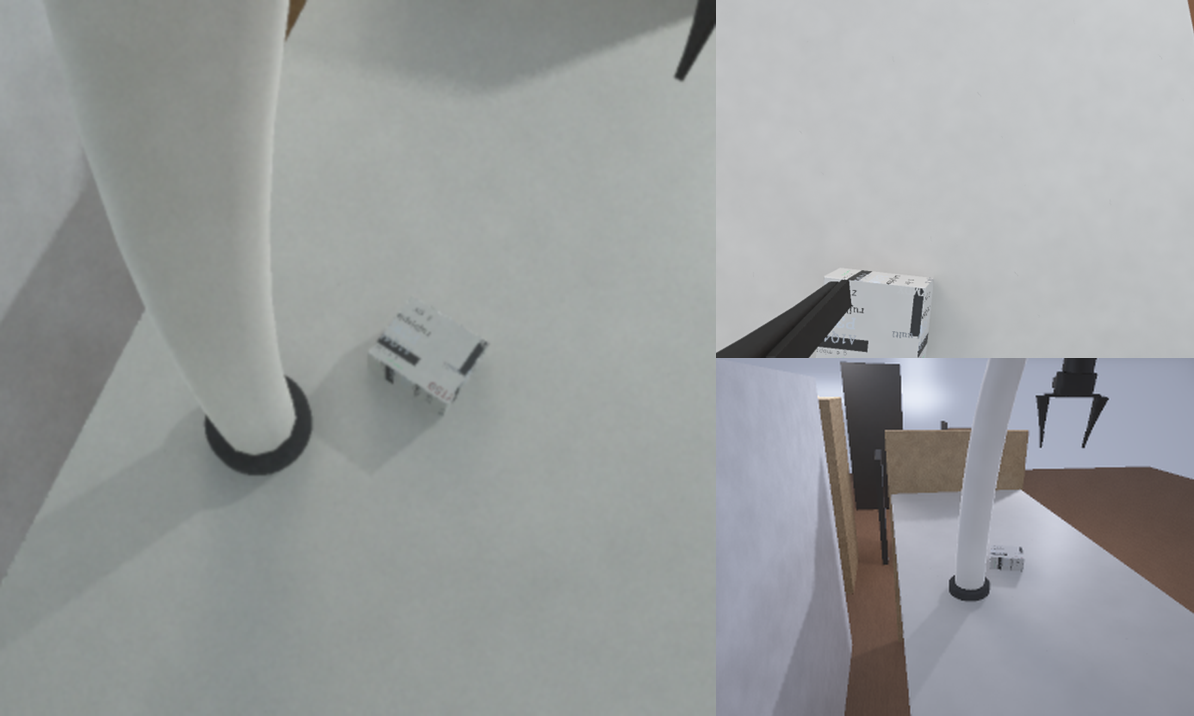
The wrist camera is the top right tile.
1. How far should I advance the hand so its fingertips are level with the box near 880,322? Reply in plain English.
In the pointing direction, the distance still to close between the jaws and the box near 880,322 is 22.4 cm.
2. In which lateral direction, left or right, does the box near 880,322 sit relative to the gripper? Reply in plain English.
In this image, the box near 880,322 sits on the gripper's left.
